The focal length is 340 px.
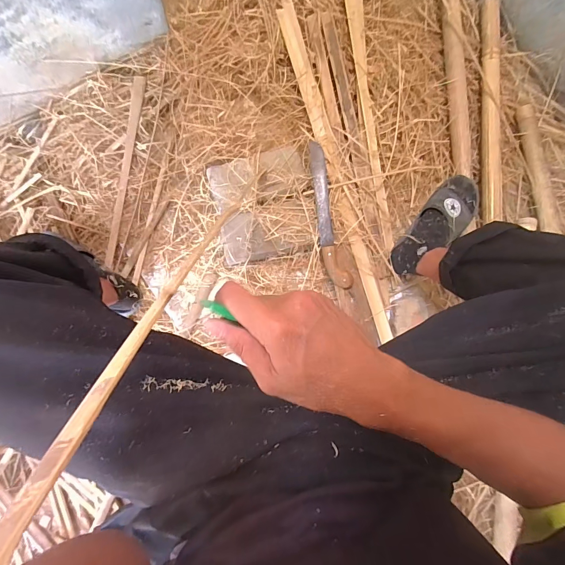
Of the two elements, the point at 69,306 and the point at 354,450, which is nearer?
the point at 69,306

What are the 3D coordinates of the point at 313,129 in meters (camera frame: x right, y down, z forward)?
(0.071, -0.348, 0.766)

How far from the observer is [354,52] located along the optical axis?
2.601 ft

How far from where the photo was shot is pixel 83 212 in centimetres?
74.8

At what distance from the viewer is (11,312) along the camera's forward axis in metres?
0.268

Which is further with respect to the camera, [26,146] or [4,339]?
[26,146]

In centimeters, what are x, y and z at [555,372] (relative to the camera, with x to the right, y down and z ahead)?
(27.8, 9.2, 34.3)

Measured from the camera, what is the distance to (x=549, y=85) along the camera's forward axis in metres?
0.851

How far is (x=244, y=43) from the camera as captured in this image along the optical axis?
76.4cm

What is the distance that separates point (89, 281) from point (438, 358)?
1.547 ft

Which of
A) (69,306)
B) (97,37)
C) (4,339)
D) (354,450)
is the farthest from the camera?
(97,37)

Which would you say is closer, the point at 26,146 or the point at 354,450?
the point at 354,450

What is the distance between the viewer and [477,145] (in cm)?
84.2

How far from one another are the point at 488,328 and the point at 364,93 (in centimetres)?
64.4

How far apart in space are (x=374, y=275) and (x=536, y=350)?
41.9cm

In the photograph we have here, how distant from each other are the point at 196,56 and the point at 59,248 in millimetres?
576

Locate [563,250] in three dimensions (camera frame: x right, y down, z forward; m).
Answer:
(0.350, -0.041, 0.421)

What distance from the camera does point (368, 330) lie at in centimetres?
72.7

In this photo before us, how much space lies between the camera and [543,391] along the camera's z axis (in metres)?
0.348

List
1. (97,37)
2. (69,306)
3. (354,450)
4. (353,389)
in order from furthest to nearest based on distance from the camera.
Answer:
(97,37)
(354,450)
(69,306)
(353,389)

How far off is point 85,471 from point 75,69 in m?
0.782

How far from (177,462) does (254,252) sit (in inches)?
17.73

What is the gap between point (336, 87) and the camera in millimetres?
785
